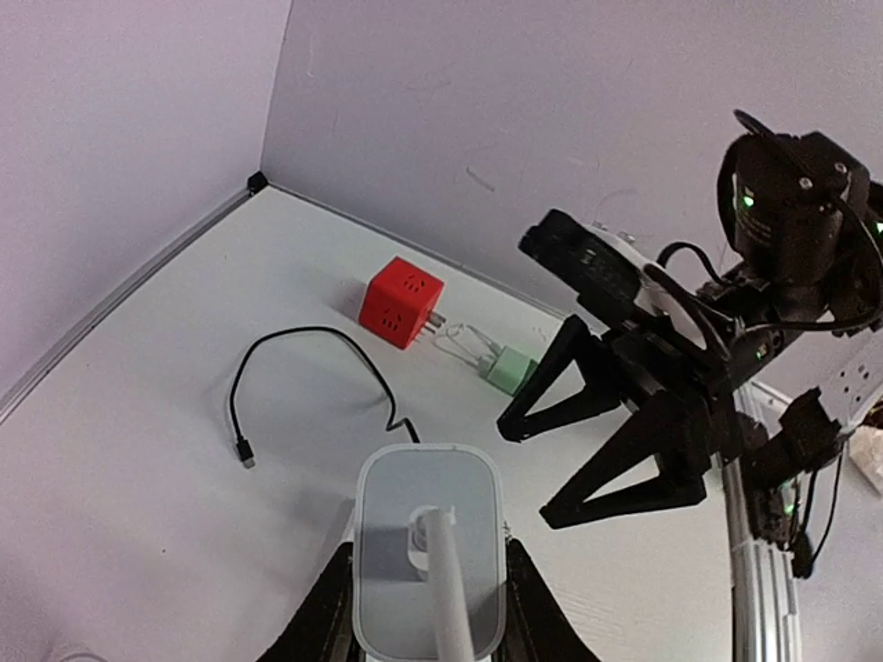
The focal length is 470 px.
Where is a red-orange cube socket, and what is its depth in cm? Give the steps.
Location: (403, 293)
Opposite edges: (378, 335), (418, 267)
Size in the image = sqrt((418 - 378)^2 + (335 - 267)^2) = 79 px
True size: about 8.0 cm
Distance from the camera = focal length * true size / size in the image = 470 * 8.0 / 79 = 47.6 cm
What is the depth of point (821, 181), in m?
0.148
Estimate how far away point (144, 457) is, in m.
0.310
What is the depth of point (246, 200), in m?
0.605
